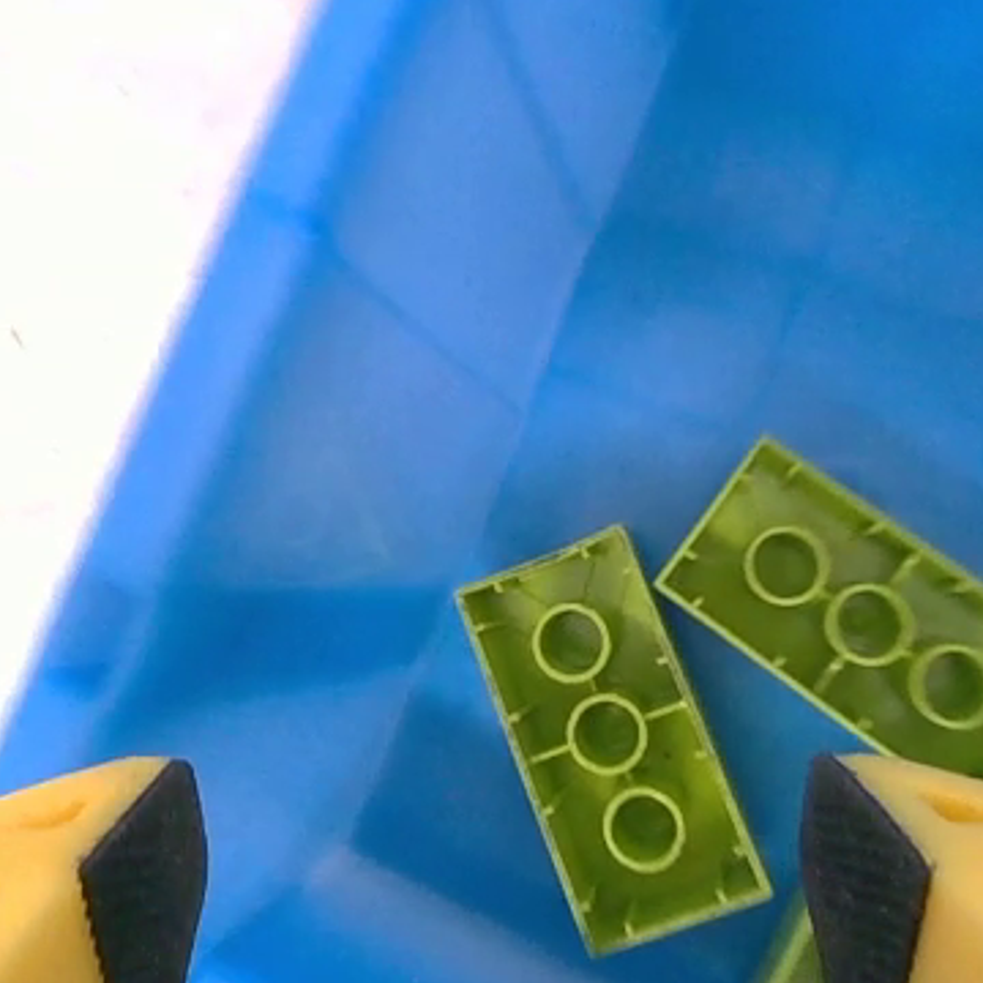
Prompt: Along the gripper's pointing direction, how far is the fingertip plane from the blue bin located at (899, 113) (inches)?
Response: 5.7

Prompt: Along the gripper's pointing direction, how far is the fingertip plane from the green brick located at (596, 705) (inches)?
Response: 2.8

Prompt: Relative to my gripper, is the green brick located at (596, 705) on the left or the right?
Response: right

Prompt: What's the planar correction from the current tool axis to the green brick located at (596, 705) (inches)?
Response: 0.7 right, then 2.0 down

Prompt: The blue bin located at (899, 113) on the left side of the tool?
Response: No.

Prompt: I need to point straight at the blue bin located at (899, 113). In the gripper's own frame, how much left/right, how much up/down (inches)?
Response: 3.1 right, then 1.3 up

